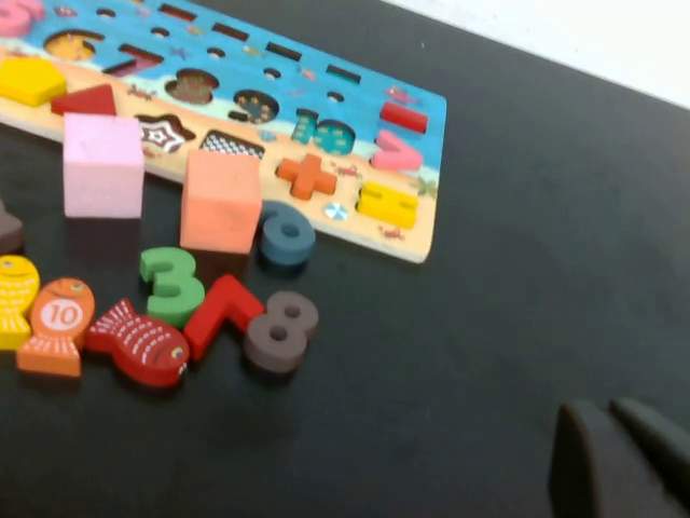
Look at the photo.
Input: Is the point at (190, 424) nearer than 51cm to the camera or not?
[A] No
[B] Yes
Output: [B] Yes
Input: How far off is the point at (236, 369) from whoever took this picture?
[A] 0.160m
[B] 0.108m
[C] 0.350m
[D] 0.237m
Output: [D] 0.237m
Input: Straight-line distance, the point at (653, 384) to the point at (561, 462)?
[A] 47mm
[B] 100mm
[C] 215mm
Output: [C] 215mm
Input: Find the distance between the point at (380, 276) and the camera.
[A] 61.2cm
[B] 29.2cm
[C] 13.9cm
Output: [B] 29.2cm
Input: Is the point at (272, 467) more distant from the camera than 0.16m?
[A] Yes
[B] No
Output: [A] Yes
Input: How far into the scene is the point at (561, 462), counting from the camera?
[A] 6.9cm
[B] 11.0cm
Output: [B] 11.0cm
